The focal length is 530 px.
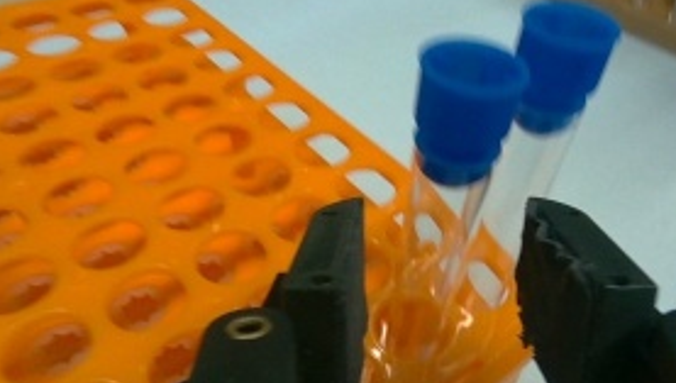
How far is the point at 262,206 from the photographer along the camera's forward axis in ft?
0.505

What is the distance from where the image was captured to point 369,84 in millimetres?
296

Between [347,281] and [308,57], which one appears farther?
[308,57]

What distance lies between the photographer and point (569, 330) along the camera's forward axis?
7.3cm

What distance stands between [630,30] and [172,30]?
29.7cm

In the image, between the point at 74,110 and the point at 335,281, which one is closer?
the point at 335,281

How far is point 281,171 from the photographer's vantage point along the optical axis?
16.7 centimetres

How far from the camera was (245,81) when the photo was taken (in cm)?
20.8

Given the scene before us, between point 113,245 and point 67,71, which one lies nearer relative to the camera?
point 113,245

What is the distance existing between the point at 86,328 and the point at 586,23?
12.1cm

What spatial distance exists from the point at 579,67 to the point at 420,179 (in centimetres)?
3.1

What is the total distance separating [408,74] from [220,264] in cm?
19.8

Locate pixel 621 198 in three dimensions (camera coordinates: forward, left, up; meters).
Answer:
(0.230, -0.129, -0.003)

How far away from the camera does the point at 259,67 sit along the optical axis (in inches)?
8.31

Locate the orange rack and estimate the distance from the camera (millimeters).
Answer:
(62, 211), 156 millimeters

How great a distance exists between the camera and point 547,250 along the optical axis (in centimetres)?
8.1

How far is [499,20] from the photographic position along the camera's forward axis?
36.0cm

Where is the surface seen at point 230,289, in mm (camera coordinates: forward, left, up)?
(133, 26, -24)
